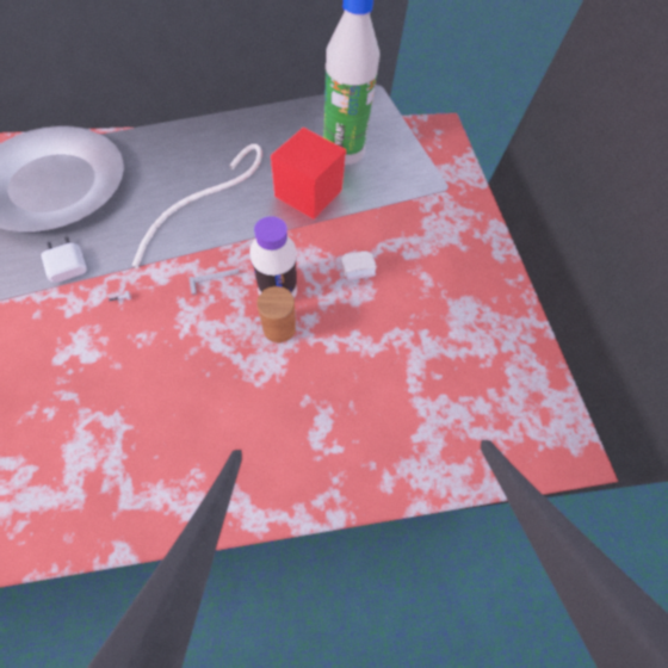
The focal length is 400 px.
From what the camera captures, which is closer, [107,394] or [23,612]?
[107,394]

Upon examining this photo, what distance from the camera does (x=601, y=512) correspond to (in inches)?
44.31

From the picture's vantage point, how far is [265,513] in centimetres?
35.1

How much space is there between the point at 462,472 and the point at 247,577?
0.864m

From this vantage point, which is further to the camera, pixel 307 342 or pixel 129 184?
pixel 129 184

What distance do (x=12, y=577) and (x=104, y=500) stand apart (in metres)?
0.082

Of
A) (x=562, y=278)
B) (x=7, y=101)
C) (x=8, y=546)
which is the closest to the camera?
(x=8, y=546)

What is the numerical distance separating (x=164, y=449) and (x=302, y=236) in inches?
11.20

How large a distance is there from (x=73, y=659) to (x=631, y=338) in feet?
4.248

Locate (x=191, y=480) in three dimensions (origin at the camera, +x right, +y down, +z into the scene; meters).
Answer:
(-0.129, 0.133, 0.359)

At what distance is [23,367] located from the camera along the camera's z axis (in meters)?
0.396

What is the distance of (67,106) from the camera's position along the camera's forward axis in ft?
2.836

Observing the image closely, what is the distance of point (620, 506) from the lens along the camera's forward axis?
3.727 feet

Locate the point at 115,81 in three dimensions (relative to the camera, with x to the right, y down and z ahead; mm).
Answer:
(-461, -531, 834)

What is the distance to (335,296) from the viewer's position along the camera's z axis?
45.5 cm

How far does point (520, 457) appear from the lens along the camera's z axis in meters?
0.386

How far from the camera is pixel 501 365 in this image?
0.429 m

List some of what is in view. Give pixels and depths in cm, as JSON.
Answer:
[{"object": "bottle", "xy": [273, 255], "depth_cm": 37.4}, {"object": "hex key", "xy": [208, 278], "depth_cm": 45.1}, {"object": "plug", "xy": [358, 265], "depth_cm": 46.2}, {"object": "bolt", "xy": [119, 297], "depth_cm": 43.1}, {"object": "cube", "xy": [308, 172], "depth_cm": 45.0}, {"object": "cylinder", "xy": [277, 314], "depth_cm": 37.6}]
